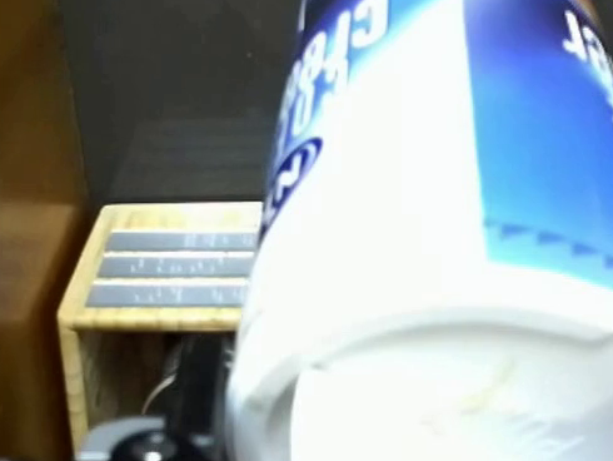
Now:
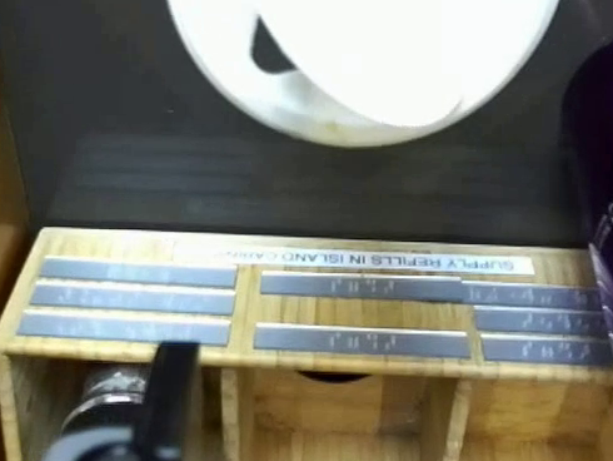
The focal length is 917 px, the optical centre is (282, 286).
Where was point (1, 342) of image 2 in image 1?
[69, 316]
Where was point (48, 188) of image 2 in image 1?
[108, 166]
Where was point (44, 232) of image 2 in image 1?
[107, 209]
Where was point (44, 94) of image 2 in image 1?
[108, 44]
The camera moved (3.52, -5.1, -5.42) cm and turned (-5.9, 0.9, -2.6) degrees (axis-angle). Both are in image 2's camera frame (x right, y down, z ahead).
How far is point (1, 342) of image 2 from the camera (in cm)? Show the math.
In image 1: (69, 316)
Lens distortion: small
With the camera's turn undone = (69, 316) rotated by (5.9, -0.9, 2.6) degrees = (54, 211)
Parallax in y = 211 - 342 = -131 px
Pixels from centre = 211 - 286 = -75 px
Depth = (focal length · move down - pixels from centre · move ahead) / parallax = (917 · (-5.1) - (-75) · (-5.42)) / (-131) = (-4676.7 - 406.5) / (-131) = -5083.2 / (-131) = 38.8 cm
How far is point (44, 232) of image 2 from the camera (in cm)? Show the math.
In image 1: (107, 209)
Lens distortion: small
With the camera's turn undone = (107, 209) rotated by (5.9, -0.9, 2.6) degrees = (95, 104)
Parallax in y = 104 - 232 = -128 px
Pixels from centre = 104 - 286 = -182 px
Depth = (focal length · move down - pixels from centre · move ahead) / parallax = (917 · (-5.1) - (-182) · (-5.42)) / (-128) = (-4676.7 - 986.44) / (-128) = -5663.14 / (-128) = 44.2 cm
